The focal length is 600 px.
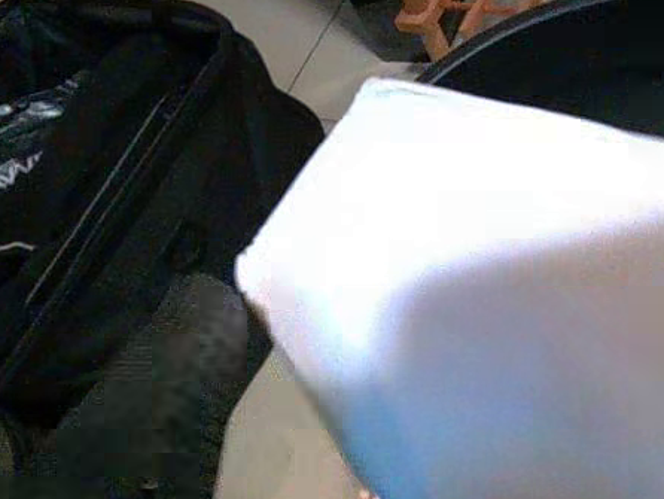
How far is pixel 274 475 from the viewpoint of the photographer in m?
0.516

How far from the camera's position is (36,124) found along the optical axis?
71.0 cm

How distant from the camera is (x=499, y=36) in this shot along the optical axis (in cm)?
27.3

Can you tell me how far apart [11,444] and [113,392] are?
1.456ft

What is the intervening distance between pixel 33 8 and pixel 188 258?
40.8cm

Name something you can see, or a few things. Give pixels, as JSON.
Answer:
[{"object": "box", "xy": [564, 353]}]

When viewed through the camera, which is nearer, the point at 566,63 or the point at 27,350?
the point at 566,63

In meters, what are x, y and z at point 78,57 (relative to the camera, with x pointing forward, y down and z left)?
(0.683, -0.217, 0.287)

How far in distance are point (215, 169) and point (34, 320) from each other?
0.524 ft

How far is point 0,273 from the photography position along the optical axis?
480mm

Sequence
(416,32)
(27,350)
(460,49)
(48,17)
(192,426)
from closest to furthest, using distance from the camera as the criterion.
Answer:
(192,426)
(460,49)
(27,350)
(416,32)
(48,17)

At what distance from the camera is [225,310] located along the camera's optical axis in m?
0.095

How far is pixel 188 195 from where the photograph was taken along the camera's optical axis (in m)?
0.436

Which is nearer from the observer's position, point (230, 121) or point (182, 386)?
point (182, 386)

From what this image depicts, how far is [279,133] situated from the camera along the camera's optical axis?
1.600ft

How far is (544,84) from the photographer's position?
29.4 centimetres

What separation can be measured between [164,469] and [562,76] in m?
0.280

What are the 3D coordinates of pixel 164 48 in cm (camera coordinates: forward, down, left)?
(51.6, -17.1, 14.3)
